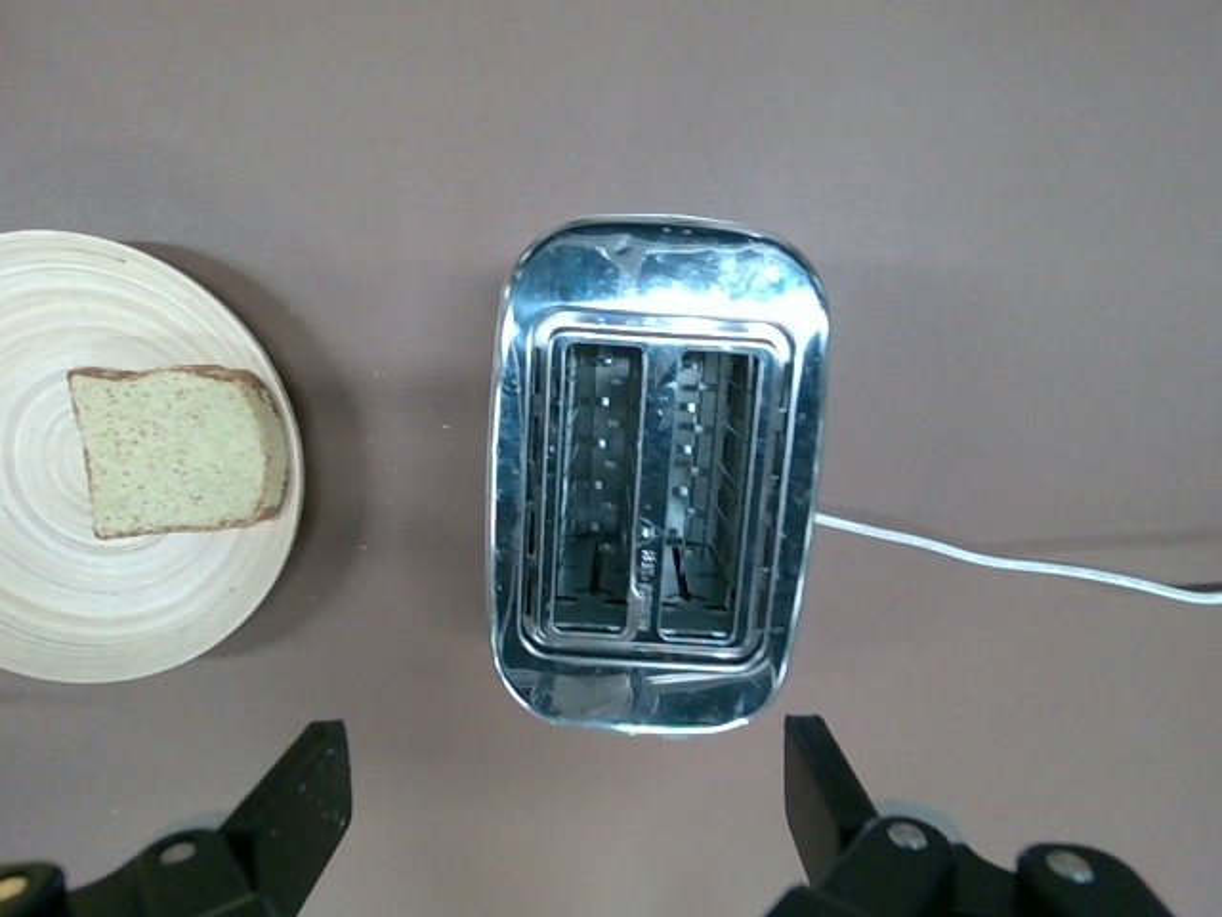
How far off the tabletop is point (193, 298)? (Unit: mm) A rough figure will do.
around 38 mm

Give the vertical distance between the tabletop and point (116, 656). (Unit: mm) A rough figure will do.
around 28 mm

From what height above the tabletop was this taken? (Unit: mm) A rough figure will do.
around 515 mm

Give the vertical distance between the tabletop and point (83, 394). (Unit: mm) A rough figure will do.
around 33 mm

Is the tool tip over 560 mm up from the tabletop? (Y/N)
N

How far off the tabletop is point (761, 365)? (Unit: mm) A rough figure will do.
around 179 mm

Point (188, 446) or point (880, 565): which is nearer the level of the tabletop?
point (880, 565)

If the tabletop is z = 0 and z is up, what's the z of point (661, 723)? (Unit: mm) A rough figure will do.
around 178 mm

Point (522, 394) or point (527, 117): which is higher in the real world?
point (522, 394)

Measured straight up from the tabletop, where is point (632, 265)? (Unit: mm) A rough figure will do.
around 182 mm

